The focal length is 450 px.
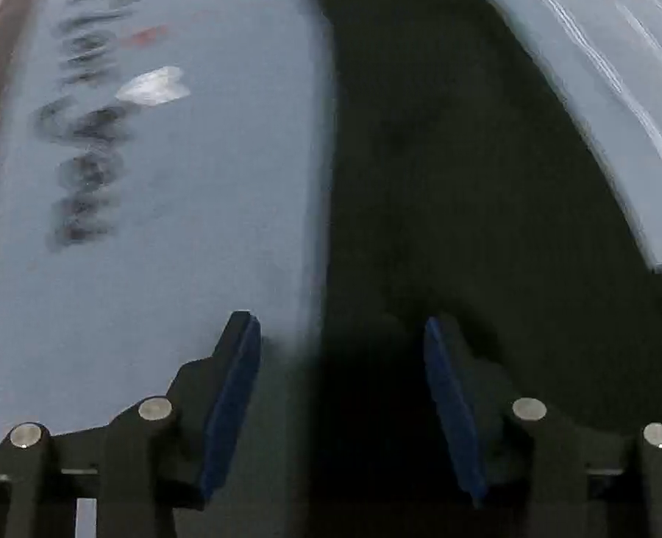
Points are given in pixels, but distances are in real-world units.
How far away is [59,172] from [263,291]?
0.113 metres

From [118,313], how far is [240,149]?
0.304ft

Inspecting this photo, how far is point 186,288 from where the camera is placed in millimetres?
168

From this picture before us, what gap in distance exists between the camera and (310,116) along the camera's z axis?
214mm

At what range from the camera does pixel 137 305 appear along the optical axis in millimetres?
163

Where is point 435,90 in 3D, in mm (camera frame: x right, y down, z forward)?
(56, -94, 225)

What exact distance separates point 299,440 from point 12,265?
13.5cm

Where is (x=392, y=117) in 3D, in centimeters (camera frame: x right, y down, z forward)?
(3.0, -7.5, 21.5)

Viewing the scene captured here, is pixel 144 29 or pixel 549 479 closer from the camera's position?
pixel 549 479

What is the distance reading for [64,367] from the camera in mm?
146

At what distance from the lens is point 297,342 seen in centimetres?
16.4

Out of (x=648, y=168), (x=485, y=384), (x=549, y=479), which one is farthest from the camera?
(x=648, y=168)

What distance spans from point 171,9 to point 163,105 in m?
0.090

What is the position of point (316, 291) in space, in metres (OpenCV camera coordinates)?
(-0.005, 0.009, 0.172)

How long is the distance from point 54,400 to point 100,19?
0.727 feet

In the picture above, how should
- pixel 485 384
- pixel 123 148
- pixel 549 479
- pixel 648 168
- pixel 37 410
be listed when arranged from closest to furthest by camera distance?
pixel 549 479 → pixel 485 384 → pixel 37 410 → pixel 123 148 → pixel 648 168

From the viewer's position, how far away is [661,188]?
0.869 feet

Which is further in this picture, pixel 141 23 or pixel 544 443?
pixel 141 23

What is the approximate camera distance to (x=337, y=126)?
21.2cm

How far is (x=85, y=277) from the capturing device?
0.163 metres

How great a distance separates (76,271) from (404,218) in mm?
138

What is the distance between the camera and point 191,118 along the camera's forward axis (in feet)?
0.671

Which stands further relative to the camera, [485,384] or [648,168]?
[648,168]
